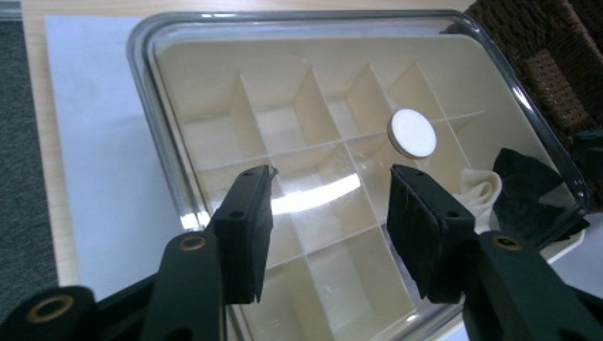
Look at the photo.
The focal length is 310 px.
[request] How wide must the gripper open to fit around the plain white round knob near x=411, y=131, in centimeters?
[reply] 3 centimeters
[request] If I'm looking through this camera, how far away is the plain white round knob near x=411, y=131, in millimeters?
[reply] 201 millimeters
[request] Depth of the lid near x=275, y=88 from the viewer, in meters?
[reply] 0.24 meters
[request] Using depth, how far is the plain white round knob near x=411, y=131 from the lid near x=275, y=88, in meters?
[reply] 0.11 meters
